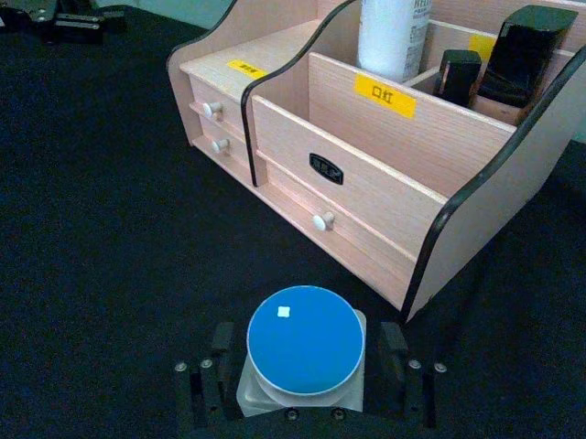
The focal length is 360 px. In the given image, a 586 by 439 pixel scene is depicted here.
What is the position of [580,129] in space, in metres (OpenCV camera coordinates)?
(0.283, -0.088, 0.348)

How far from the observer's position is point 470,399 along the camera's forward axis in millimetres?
195

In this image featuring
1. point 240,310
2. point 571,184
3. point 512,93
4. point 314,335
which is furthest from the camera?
point 571,184

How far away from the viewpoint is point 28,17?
317mm

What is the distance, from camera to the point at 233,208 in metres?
0.312

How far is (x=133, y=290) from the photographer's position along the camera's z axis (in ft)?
0.848

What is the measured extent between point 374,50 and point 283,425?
227 mm

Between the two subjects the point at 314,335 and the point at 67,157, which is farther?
the point at 67,157

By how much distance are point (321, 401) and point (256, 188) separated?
0.664 feet

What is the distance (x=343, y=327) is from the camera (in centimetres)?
16.0

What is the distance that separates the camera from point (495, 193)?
0.654 ft

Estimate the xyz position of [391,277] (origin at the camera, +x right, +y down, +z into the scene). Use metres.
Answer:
(0.067, 0.039, 0.242)

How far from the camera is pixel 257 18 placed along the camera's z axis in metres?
0.350

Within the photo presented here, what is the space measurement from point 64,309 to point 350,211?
0.209m

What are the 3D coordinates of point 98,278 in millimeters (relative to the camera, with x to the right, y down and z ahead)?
(-144, 44, 268)

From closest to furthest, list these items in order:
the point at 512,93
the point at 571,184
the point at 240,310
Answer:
the point at 512,93, the point at 240,310, the point at 571,184

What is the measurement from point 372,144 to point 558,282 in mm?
157

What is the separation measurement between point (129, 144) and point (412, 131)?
0.982 feet

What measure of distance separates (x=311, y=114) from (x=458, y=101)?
12.0 centimetres

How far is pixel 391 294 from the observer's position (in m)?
0.233

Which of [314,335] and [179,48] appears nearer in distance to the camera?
[314,335]

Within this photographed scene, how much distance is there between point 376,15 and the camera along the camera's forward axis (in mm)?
224

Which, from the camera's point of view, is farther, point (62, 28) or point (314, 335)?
point (62, 28)
